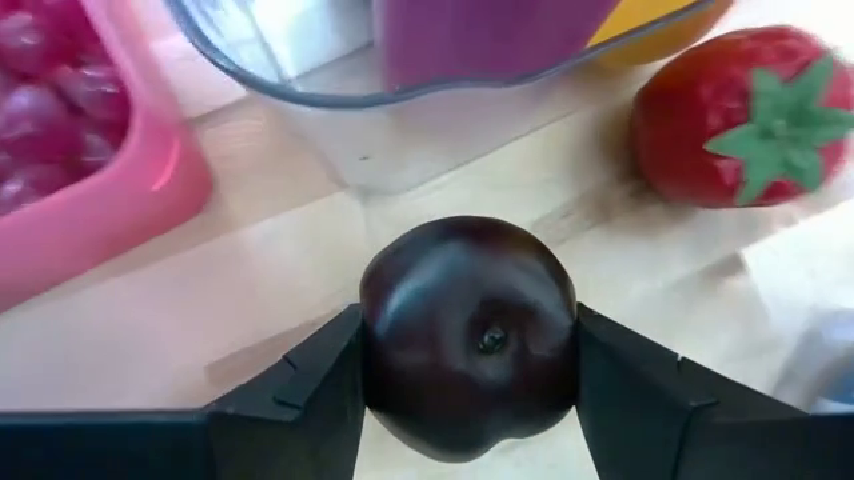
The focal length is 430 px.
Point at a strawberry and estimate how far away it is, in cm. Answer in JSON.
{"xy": [742, 118], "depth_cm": 13.3}
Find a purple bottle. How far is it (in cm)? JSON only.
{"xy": [449, 40], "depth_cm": 11.8}
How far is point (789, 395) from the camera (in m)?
0.18
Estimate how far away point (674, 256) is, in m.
0.18
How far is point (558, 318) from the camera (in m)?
0.09
